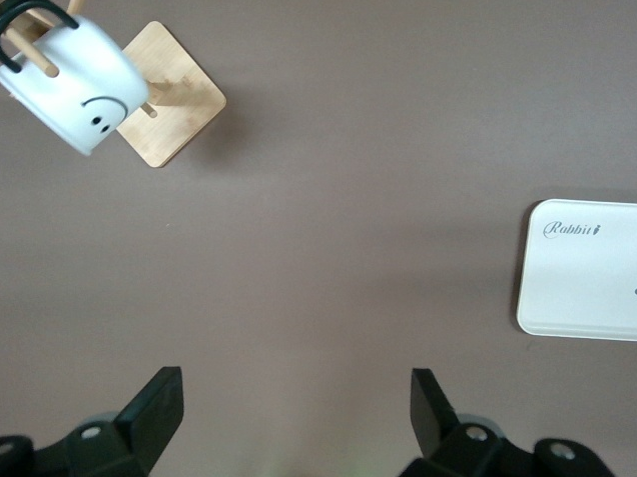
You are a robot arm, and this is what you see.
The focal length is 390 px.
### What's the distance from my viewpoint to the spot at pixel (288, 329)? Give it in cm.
64.7

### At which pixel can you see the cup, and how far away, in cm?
(77, 88), 32.4 centimetres

